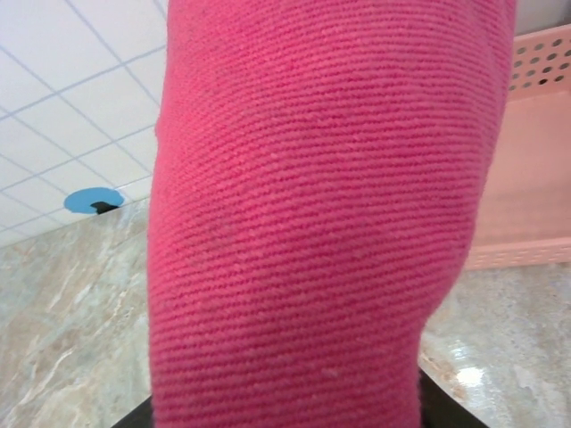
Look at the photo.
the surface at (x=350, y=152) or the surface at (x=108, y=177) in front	the surface at (x=350, y=152)
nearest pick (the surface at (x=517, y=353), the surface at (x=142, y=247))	the surface at (x=517, y=353)
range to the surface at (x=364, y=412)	0.05 metres
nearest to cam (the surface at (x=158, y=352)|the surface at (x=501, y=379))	the surface at (x=158, y=352)
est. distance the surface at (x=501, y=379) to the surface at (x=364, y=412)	0.31 metres
